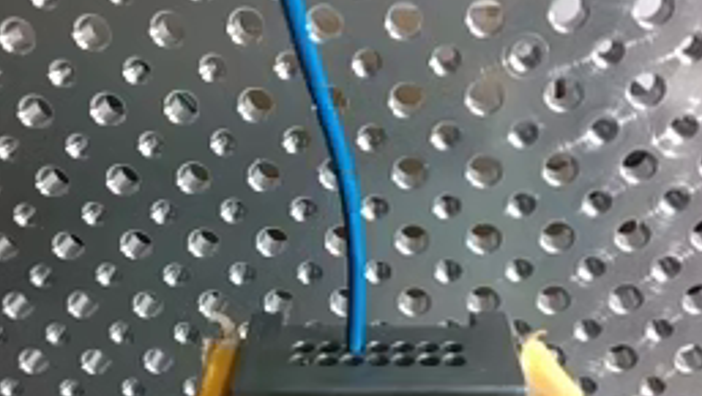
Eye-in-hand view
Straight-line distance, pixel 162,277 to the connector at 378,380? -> around 144 mm
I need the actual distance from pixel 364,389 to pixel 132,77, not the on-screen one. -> around 138 mm
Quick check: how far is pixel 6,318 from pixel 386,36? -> around 145 mm
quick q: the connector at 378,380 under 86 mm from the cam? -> no
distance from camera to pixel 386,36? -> around 211 mm
